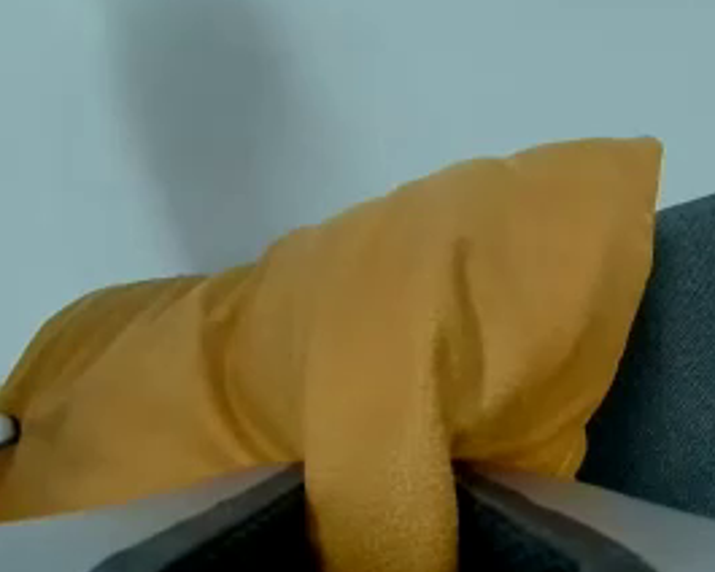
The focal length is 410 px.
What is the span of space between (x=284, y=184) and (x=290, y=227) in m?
0.04

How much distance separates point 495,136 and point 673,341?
0.634 ft

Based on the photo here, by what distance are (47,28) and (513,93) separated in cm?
58.4

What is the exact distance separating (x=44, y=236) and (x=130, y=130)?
30.0cm

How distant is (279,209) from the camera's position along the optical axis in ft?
1.26

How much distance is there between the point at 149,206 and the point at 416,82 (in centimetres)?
33.6

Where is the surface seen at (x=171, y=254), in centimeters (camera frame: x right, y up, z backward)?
(-22.1, 3.5, -46.4)

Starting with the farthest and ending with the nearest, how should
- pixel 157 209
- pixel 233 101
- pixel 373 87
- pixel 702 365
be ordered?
1. pixel 157 209
2. pixel 233 101
3. pixel 373 87
4. pixel 702 365

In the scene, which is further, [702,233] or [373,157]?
[373,157]

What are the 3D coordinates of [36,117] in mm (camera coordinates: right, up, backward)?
(-464, 231, -478)

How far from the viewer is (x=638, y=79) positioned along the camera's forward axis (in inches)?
9.10

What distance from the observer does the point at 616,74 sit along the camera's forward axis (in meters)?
0.24

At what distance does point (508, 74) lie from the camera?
26.5 cm

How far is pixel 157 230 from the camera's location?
45.8cm

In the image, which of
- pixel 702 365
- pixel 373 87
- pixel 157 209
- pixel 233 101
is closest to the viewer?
pixel 702 365

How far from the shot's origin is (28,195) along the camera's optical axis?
550mm

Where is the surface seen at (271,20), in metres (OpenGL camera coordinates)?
(-0.079, 0.230, -0.313)

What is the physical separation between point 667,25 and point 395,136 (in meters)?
0.22

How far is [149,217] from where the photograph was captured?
45.5 cm

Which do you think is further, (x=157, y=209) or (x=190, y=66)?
(x=157, y=209)

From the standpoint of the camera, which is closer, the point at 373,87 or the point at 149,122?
the point at 373,87

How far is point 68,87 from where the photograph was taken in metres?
0.43

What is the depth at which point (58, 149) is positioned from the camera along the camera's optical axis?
0.48 m
